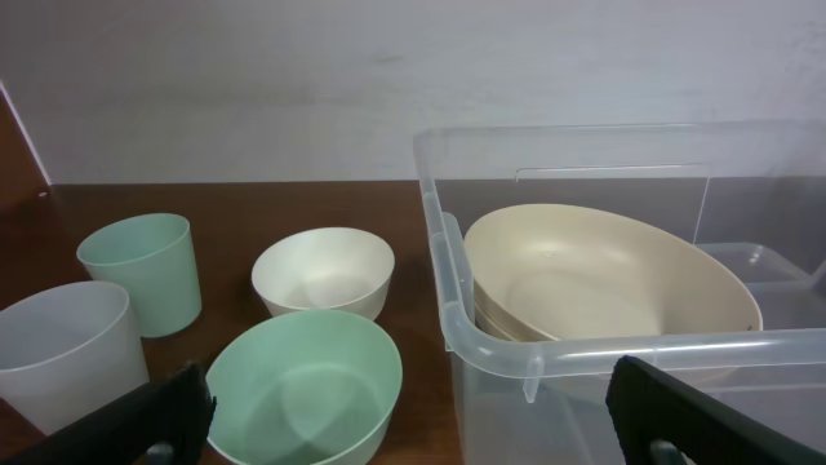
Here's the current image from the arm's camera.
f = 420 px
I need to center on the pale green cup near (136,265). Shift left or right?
The lateral correction needed for the pale green cup near (136,265) is to the left.
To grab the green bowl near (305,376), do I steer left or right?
For alignment with the green bowl near (305,376), the direction of travel is left.
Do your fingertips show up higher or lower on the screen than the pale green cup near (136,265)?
In the camera image, the fingertips appear lower than the pale green cup near (136,265).
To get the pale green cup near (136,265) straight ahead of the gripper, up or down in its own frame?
For pointing at the pale green cup near (136,265), the required vertical shift in the gripper's frame is down.
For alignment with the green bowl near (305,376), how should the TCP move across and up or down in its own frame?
To center the green bowl near (305,376) on the tool axis, the gripper moves 3.1 in left and 6.2 in down.
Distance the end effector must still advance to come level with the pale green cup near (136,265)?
Measured along the approach axis, the fingertips are short of the pale green cup near (136,265) by 7.4 in.
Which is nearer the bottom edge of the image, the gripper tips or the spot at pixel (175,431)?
The spot at pixel (175,431) is closer to the bottom edge than the gripper tips.
